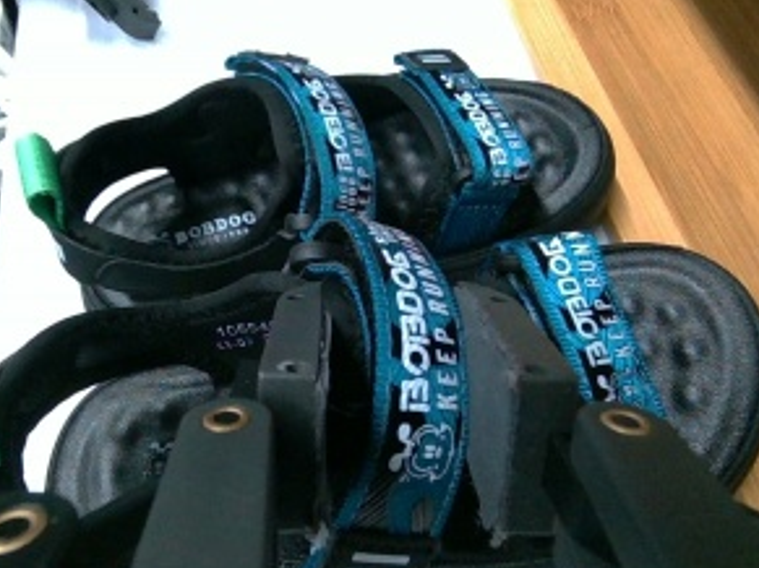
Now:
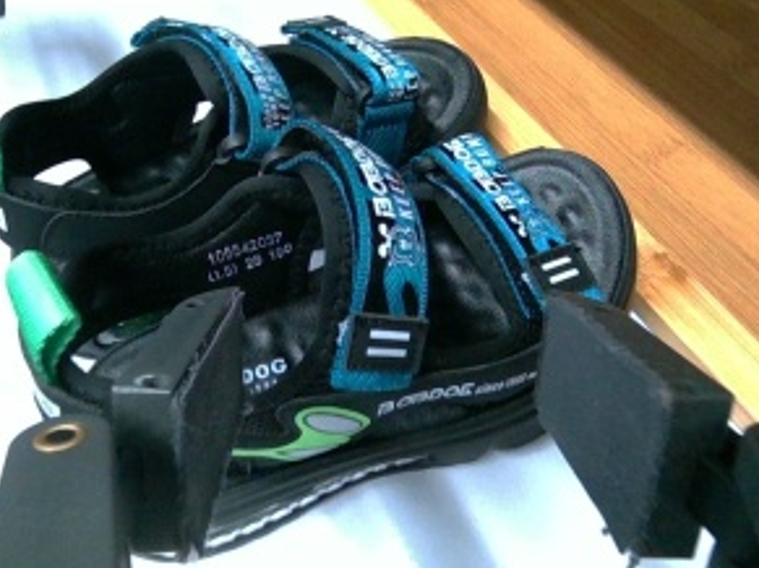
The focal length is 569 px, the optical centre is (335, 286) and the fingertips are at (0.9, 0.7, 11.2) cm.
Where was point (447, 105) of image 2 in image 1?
[563, 181]
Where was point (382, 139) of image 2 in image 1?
[475, 217]
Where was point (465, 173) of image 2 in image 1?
[556, 296]
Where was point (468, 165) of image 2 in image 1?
[563, 284]
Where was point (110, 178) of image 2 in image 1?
[188, 187]
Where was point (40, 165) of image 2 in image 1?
[119, 173]
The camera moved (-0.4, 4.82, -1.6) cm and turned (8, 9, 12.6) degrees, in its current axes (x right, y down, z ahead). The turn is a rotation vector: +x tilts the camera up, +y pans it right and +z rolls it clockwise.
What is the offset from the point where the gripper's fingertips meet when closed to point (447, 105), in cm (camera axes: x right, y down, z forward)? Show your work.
Same point in image 1: (563, 181)
Lens distortion: small
With the camera's turn undone = (563, 181) rotated by (-8, -9, -12.6) degrees = (444, 229)
Parallax in y = 229 − 105 = 124 px
Pixels from centre = 229 − 286 = -57 px
Depth = (focal length × move down − pixels from centre × move ahead) / parallax = (569 × 4.82 − (-57) × (-1.6)) / 124 = (2742.58 − 91.2) / 124 = 2651.38 / 124 = 21.4 cm
Right of the camera = (x − centre x) × depth / focal length = (447 − 335) × 21.4 / 569 = 4.2 cm
Down from the camera = (y − centre y) × depth / focal length = (105 − 286) × 21.4 / 569 = -6.8 cm
Offset = (right, down, depth) − fingertips = (4.2, -6.8, 21.4) − (0.9, 0.7, 11.2) = (3.3, -7.5, 10.2) cm
Is that point where the fingertips would close? no
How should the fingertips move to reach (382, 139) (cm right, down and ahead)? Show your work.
Same point in image 1: (475, 217)
Lens distortion: small
With the camera's turn undone = (475, 217) rotated by (-8, -9, -12.6) degrees = (374, 279)
Parallax in y = 279 − 139 = 140 px
Pixels from centre = 279 − 286 = -7 px
Depth = (focal length × move down − pixels from centre × move ahead) / parallax = (569 × 4.82 − (-7) × (-1.6)) / 140 = (2742.58 − 11.2) / 140 = 2731.38 / 140 = 19.5 cm
Right of the camera = (x − centre x) × depth / focal length = (382 − 335) × 19.5 / 569 = 1.6 cm
Down from the camera = (y − centre y) × depth / focal length = (139 − 286) × 19.5 / 569 = -5.0 cm
Offset = (right, down, depth) − fingertips = (1.6, -5.0, 19.5) − (0.9, 0.7, 11.2) = (0.7, -5.7, 8.3) cm
Is that point where the fingertips would close? no
